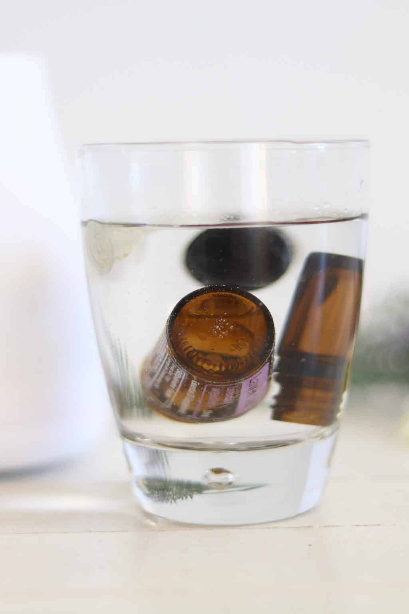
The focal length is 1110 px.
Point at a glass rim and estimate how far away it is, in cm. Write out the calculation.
Location: (232, 144)
Edge pixels: (78, 148), (370, 144)
Size in the image = sqrt((370 - 78)^2 + (148 - 144)^2) = 292 px
Physical size ≈ 7.9 cm
Distance from the camera = focal length * physical size / size in the image = 1110 * 7.9 / 292 = 30.0 cm
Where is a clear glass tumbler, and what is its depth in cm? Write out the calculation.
Location: (226, 315)
Edge pixels: (223, 144), (229, 521)
Size in the image = sqrt((229 - 223)^2 + (521 - 144)^2) = 377 px
Physical size ≈ 10.6 cm
Distance from the camera = focal length * physical size / size in the image = 1110 * 10.6 / 377 = 31.2 cm
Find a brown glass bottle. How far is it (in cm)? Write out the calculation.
Location: (319, 339)
Edge pixels: (300, 423), (337, 255)
Size in the image = sqrt((337 - 300)^2 + (423 - 255)^2) = 172 px
Physical size ≈ 4.9 cm
Distance from the camera = focal length * physical size / size in the image = 1110 * 4.9 / 172 = 31.6 cm
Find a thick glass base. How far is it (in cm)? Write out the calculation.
Location: (230, 482)
Edge pixels: (134, 484), (325, 478)
Size in the image = sqrt((325 - 134)^2 + (484 - 478)^2) = 191 px
Physical size ≈ 5.5 cm
Distance from the camera = focal length * physical size / size in the image = 1110 * 5.5 / 191 = 32.0 cm
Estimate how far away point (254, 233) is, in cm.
30.2
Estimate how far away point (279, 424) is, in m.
0.32
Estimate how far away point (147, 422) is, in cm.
32.3
